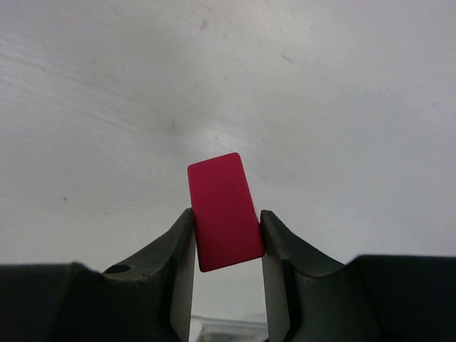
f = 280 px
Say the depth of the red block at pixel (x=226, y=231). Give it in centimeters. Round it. 12
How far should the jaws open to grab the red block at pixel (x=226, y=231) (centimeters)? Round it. 3
